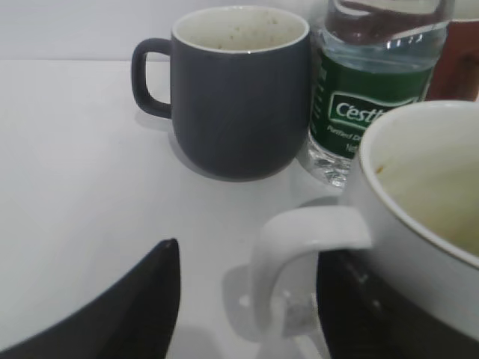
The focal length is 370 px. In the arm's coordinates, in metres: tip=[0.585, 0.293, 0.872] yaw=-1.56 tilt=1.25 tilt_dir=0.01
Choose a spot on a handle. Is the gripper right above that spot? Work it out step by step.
Handle: at (152, 106)
Where the gripper would land: (246, 345)
Gap right in the image ≈ -0.066 m
Gap up in the image ≈ 0.158 m
Image right, in the arm's axes = (cos(yaw), sin(yaw)) = (cos(-1.56), sin(-1.56)) = (0.011, -1.000)
Image up, in the arm's axes = (-sin(yaw), cos(yaw)) = (1.000, 0.011)
Move = gap right × image right + gap up × image up = -0.066 × (0.011, -1.000) + 0.158 × (1.000, 0.011) = (0.157, 0.068) m
Goal = tip + move = (0.585, 0.293) + (0.157, 0.068) = (0.742, 0.361) m
Distance to move = √(0.157² + 0.068²) = 0.171 m
Lined up (within 0.02 m)? 0.171 ≥ 0.02, so no
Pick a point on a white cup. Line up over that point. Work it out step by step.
White cup: at (420, 140)
Where the gripper would land: (246, 345)
Gap right in the image ≈ 0.063 m
Gap up in the image ≈ 0.043 m
Image right, in the arm's axes = (cos(yaw), sin(yaw)) = (cos(-1.56), sin(-1.56)) = (0.011, -1.000)
Image up, in the arm's axes = (-sin(yaw), cos(yaw)) = (1.000, 0.011)
Move = gap right × image right + gap up × image up = 0.063 × (0.011, -1.000) + 0.043 × (1.000, 0.011) = (0.044, -0.063) m
Goal = tip + move = (0.585, 0.293) + (0.044, -0.063) = (0.629, 0.230) m
Distance to move = √(0.044² + (-0.063)²) = 0.077 m
Already lined up (within 0.02 m)? 0.077 ≥ 0.02, so no
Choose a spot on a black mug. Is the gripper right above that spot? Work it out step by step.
Black mug: at (238, 110)
Where the gripper would land: (246, 345)
Gap right in the image ≈ -0.005 m
Gap up in the image ≈ 0.100 m
Image right, in the arm's axes = (cos(yaw), sin(yaw)) = (cos(-1.56), sin(-1.56)) = (0.011, -1.000)
Image up, in the arm's axes = (-sin(yaw), cos(yaw)) = (1.000, 0.011)
Move = gap right × image right + gap up × image up = -0.005 × (0.011, -1.000) + 0.100 × (1.000, 0.011) = (0.100, 0.006) m
Goal = tip + move = (0.585, 0.293) + (0.100, 0.006) = (0.685, 0.299) m
Distance to move = √(0.100² + 0.006²) = 0.100 m
Lined up (within 0.02 m)? 0.100 ≥ 0.02, so no
